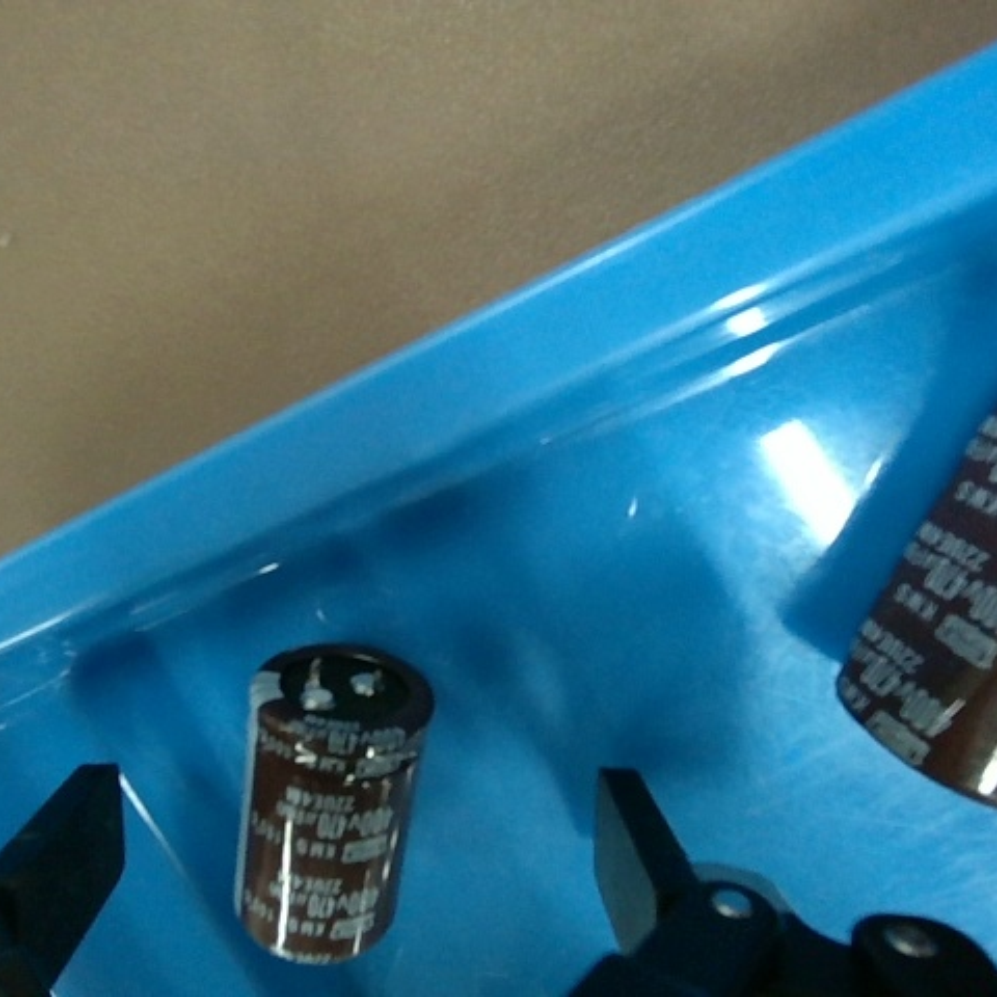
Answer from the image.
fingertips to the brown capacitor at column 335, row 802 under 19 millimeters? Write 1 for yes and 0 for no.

0

